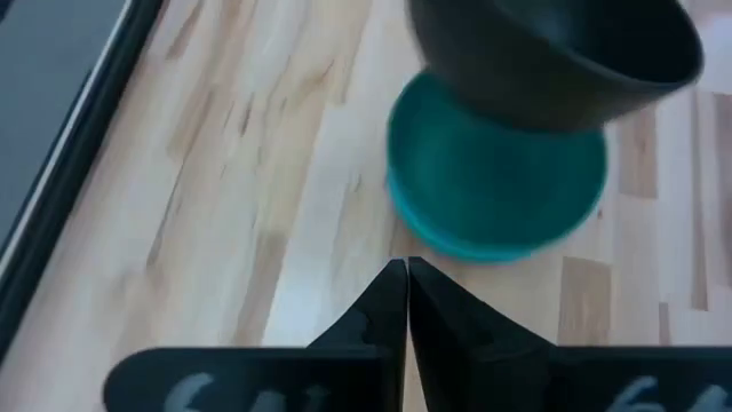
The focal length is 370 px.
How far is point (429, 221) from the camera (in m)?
0.267
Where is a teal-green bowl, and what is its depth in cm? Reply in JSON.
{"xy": [496, 187], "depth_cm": 28.6}
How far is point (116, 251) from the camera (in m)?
0.360
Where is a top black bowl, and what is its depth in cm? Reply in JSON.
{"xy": [553, 64], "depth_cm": 13.6}
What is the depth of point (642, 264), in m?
0.349
